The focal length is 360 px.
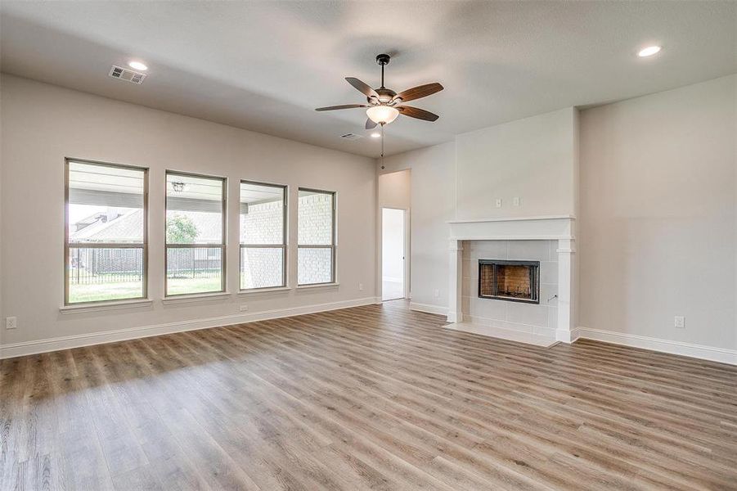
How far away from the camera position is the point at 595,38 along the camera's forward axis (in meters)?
3.15

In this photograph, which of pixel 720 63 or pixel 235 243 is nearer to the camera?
pixel 720 63

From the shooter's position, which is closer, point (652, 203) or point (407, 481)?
point (407, 481)

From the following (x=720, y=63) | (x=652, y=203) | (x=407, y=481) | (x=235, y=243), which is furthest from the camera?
(x=235, y=243)

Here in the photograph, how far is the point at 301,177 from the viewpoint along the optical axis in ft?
21.1

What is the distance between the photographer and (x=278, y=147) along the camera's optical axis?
6.15 metres

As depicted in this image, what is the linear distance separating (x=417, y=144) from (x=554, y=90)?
8.91 ft

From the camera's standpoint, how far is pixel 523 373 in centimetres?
349

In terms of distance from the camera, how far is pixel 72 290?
14.2ft

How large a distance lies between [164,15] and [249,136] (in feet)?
9.69

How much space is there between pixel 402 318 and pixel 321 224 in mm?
2349

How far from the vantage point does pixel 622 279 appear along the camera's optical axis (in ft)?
14.8

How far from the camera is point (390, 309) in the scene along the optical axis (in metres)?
6.91

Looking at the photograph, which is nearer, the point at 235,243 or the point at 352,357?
the point at 352,357

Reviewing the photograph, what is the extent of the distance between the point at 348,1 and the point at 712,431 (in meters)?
3.96

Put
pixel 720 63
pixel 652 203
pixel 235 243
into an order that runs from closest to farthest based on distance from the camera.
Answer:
pixel 720 63 < pixel 652 203 < pixel 235 243

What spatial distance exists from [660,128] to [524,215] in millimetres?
1801

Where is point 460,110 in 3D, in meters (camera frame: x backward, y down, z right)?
(-4.84, -1.83, 1.24)

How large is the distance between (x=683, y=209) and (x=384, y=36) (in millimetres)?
3903

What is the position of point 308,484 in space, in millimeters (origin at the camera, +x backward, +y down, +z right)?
(-1866, 1252, -312)

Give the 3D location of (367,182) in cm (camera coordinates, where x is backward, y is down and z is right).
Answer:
(-750, -133, -2)

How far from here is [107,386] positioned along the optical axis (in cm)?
312

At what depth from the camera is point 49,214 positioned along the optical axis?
4.13m
